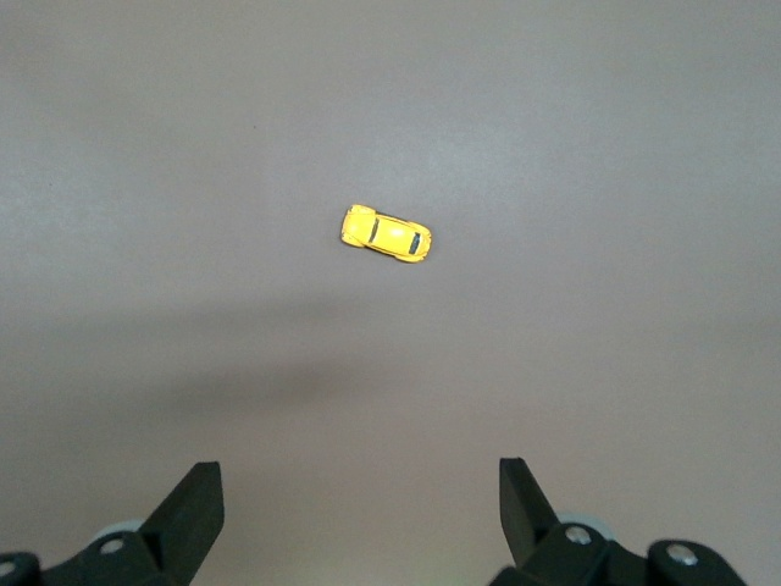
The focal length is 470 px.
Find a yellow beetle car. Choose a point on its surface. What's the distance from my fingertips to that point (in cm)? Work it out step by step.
Where the fingertips would meet: at (362, 466), depth ~ 16.4 cm
Yellow beetle car: at (367, 228), depth ~ 53.9 cm
Forward = object depth - fingertip depth = 53.9 - 16.4 = 37.5 cm
Right of the fingertips ~ -1.8 cm
Down from the fingertips ~ -13.5 cm
Distance = sqrt(forward**2 + right**2 + down**2) = sqrt(37.5**2 + (-1.8)**2 + (-13.5)**2) = 39.9 cm
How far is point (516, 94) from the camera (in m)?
0.549
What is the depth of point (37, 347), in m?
0.572
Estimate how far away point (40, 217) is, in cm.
55.1
